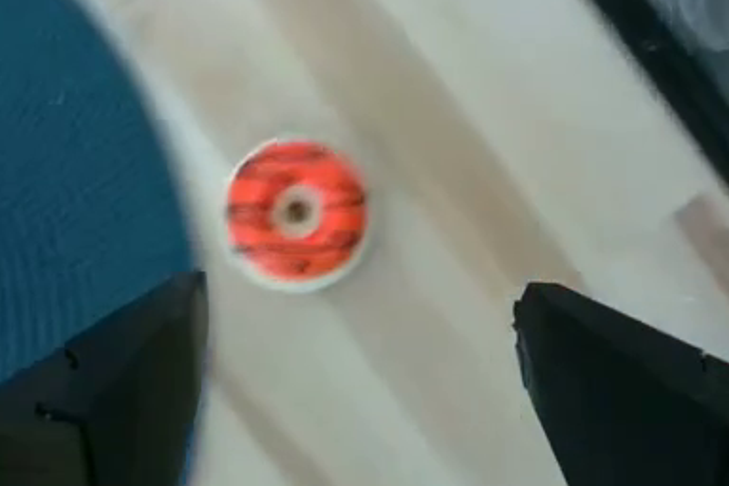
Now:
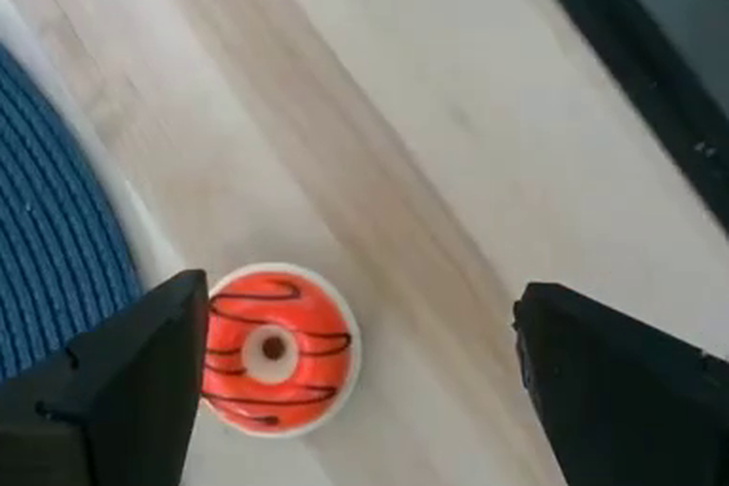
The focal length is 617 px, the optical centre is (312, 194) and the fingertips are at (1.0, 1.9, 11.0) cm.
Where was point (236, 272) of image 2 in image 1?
[263, 143]
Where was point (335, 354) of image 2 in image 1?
[353, 212]
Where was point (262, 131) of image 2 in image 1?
[281, 30]
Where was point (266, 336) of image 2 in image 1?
[292, 200]
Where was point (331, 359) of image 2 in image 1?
[350, 217]
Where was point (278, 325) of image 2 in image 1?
[302, 190]
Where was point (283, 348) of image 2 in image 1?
[307, 211]
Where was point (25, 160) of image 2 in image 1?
[57, 56]
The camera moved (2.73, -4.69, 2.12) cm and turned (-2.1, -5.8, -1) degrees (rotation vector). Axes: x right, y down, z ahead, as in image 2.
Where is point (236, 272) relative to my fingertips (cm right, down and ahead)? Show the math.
Match in image 1: (263, 143)
Lens distortion: small
Without the rotation = (263, 143) rotated by (2.1, 5.8, 1) degrees = (327, 120)
Shift in y = 120 - 272 = -152 px
Pixels from centre = 120 - 194 = -74 px
Depth = (focal length * move down - pixels from centre * move ahead) / shift = (617 * (-4.69) - (-74) * 2.12) / (-152) = (-2893.73 - (-156.88)) / (-152) = -2736.85 / (-152) = 18.0 cm
Right of the camera = (x - centre x) * depth / focal length = (236 - 312) * 18.0 / 617 = -2.2 cm
Down from the camera = (y - centre y) * depth / focal length = (272 - 194) * 18.0 / 617 = 2.3 cm
Offset = (right, down, depth) - fingertips = (-2.2, 2.3, 18.0) - (1.0, 1.9, 11.0) = (-3.2, 0.4, 7.0) cm
Between the fingers? no
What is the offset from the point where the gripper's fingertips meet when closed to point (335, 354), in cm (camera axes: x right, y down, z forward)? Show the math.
Match in image 1: (353, 212)
Lens distortion: small
Without the rotation = (353, 212) rotated by (2.1, 5.8, 1) degrees = (416, 191)
Shift in y = 191 - 354 = -163 px
Pixels from centre = 191 - 194 = -3 px
Depth = (focal length * move down - pixels from centre * move ahead) / shift = (617 * (-4.69) - (-3) * 2.12) / (-163) = (-2893.73 - (-6.36)) / (-163) = -2887.37 / (-163) = 17.7 cm
Right of the camera = (x - centre x) * depth / focal length = (335 - 312) * 17.7 / 617 = 0.7 cm
Down from the camera = (y - centre y) * depth / focal length = (354 - 194) * 17.7 / 617 = 4.6 cm
Offset = (right, down, depth) - fingertips = (0.7, 4.6, 17.7) - (1.0, 1.9, 11.0) = (-0.3, 2.7, 6.7) cm
Between the fingers? no
